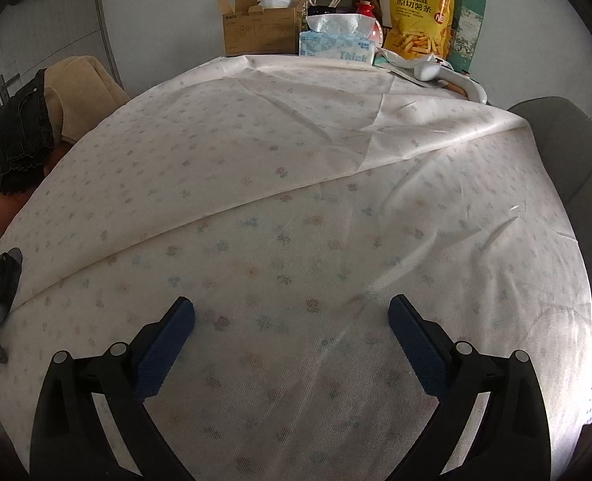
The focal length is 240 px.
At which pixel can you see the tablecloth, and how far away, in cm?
(290, 176), 15.1 cm

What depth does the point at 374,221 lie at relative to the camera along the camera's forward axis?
146mm

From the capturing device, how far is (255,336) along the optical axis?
0.355 feet

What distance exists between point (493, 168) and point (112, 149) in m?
0.431

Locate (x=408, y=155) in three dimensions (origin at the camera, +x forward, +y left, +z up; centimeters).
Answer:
(18.0, -9.6, 7.1)

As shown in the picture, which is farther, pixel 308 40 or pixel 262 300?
pixel 308 40

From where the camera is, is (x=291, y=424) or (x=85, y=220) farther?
(x=85, y=220)

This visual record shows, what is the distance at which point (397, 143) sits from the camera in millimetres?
178

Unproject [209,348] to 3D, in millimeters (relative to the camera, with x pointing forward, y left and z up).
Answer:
(103, 41, -53)

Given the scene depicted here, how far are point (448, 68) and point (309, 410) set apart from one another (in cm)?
55.2

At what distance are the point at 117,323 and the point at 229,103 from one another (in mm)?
252

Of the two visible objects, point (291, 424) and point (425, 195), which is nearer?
point (291, 424)

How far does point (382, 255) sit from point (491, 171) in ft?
0.616

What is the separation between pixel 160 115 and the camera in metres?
0.241

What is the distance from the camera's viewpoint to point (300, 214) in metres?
0.149

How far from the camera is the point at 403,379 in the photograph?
9.4 cm

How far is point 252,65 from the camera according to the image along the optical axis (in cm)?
31.2

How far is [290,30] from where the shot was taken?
0.344m
